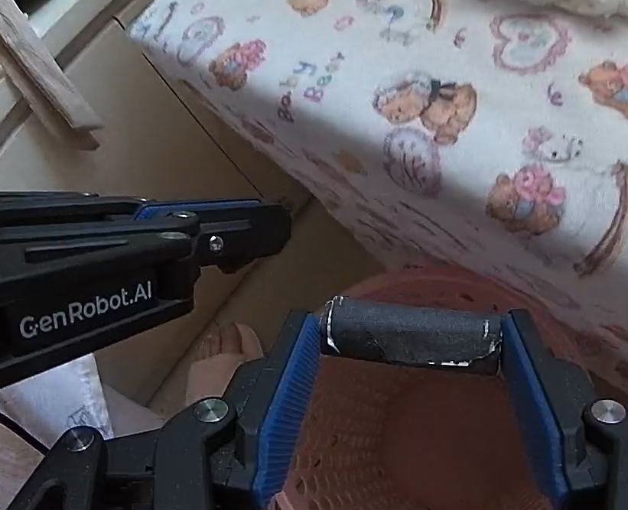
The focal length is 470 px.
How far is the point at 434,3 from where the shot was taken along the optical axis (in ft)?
0.579

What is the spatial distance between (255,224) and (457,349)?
0.091m

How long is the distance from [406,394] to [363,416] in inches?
2.48

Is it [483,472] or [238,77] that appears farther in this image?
[483,472]

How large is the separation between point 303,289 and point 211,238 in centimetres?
47.8

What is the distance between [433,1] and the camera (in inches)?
6.98

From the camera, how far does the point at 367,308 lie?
134mm

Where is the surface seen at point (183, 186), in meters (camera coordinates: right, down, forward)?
(-0.146, -0.072, 0.500)

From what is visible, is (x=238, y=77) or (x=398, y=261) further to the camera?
(x=398, y=261)

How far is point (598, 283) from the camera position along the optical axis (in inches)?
4.62

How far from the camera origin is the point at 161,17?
25.9 centimetres

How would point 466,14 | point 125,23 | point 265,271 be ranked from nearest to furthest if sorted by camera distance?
1. point 466,14
2. point 125,23
3. point 265,271

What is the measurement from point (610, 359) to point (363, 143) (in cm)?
26.6

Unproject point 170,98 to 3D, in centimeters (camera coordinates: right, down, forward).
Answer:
(-14.6, -14.8, 43.1)

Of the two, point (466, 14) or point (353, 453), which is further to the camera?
point (353, 453)

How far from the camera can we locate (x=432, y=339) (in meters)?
0.124

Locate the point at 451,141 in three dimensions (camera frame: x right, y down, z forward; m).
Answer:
(0.044, -0.036, 0.143)

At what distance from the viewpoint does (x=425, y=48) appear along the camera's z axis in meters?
0.166

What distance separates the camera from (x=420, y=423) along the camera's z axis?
0.499 metres

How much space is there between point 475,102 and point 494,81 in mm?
12

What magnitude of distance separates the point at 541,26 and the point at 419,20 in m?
0.052

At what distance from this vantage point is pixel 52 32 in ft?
1.022

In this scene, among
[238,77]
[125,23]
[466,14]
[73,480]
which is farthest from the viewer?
[125,23]
